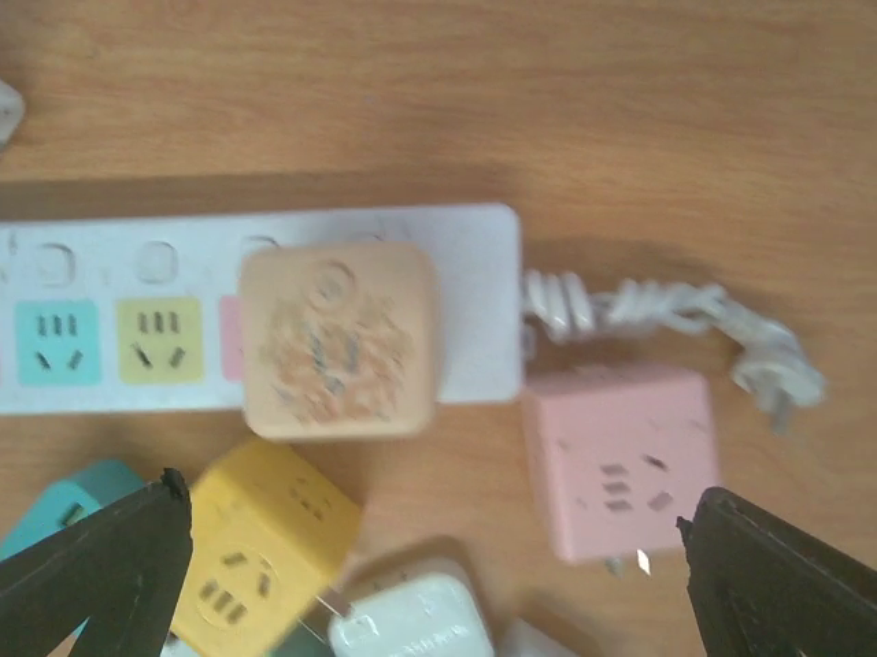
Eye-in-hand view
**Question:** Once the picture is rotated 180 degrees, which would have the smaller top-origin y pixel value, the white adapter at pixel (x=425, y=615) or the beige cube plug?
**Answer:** the white adapter

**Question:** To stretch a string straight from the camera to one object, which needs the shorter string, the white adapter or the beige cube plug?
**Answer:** the beige cube plug

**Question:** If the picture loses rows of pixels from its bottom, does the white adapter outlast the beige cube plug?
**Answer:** no

